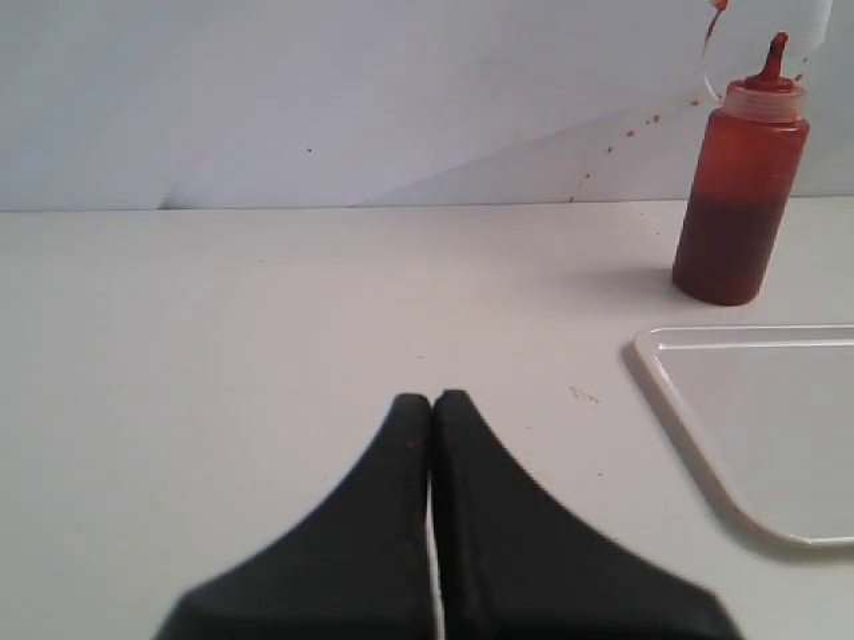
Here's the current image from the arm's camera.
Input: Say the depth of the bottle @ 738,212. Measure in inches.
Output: 19.7
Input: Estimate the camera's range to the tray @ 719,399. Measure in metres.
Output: 0.427
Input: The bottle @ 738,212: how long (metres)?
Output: 0.203
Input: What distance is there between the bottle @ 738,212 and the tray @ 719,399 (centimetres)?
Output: 15.5
